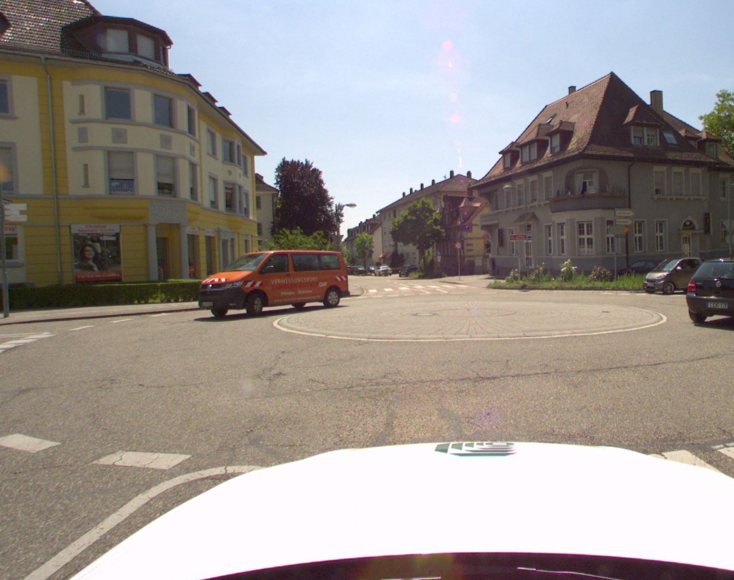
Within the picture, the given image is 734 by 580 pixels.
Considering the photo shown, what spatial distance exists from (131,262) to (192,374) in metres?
21.4

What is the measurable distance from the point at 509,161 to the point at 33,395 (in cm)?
3866

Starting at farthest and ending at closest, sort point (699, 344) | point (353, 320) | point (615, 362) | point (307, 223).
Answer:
point (307, 223) > point (353, 320) > point (699, 344) > point (615, 362)

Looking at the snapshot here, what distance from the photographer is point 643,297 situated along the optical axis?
17.1 metres

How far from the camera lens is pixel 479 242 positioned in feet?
168

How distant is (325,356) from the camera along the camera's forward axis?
774cm

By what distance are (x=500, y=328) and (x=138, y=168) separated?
2241 centimetres

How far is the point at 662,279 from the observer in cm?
1827

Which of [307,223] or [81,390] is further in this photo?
[307,223]

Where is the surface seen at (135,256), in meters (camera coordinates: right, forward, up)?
(-10.90, 26.73, 1.73)

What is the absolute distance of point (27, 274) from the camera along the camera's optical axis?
2573cm

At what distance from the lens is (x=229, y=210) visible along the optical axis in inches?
1451

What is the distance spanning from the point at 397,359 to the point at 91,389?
3895mm

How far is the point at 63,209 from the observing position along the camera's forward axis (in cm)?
2586

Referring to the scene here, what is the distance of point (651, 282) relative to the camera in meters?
18.9

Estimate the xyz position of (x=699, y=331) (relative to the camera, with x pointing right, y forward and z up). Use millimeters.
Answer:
(6409, 8314, -819)

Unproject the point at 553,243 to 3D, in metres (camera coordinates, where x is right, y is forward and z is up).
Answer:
(12.96, 31.50, 3.11)

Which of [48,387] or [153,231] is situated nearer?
[48,387]

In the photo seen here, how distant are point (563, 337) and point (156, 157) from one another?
24340mm

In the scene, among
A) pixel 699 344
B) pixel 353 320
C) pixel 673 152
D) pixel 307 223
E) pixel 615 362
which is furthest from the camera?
pixel 307 223

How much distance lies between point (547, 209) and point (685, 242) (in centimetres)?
1049

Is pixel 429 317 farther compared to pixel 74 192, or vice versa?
pixel 74 192

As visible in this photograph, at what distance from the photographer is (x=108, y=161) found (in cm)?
2585
